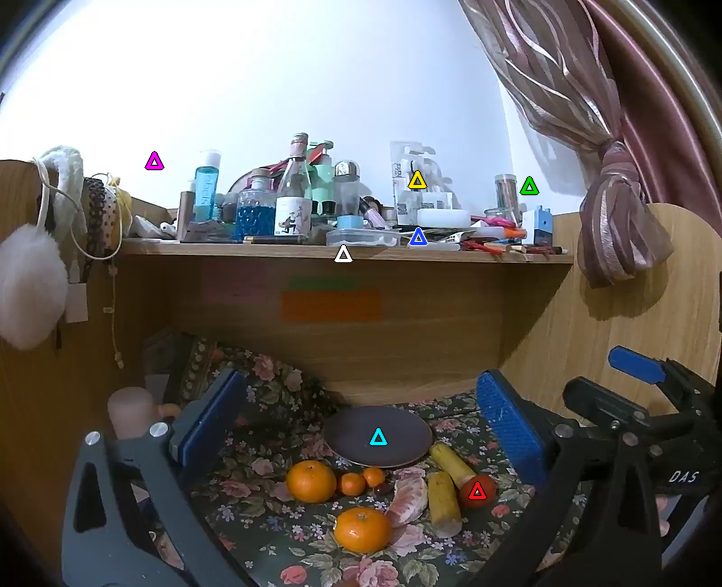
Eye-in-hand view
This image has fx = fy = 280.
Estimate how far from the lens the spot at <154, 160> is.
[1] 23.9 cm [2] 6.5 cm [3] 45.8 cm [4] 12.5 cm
3
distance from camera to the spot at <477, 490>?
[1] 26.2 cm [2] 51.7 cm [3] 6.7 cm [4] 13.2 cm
1
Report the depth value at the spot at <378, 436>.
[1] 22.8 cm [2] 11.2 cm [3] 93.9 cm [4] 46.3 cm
4
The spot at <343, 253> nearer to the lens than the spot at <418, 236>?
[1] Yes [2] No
1
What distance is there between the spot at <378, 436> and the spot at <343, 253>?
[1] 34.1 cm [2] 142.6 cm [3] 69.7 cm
1
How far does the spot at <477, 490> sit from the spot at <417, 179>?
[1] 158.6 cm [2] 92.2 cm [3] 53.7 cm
3
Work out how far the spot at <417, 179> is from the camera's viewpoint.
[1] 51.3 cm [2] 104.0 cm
1
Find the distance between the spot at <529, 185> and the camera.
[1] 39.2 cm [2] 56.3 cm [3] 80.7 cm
2
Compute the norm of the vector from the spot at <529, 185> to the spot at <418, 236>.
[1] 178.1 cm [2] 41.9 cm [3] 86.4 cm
2
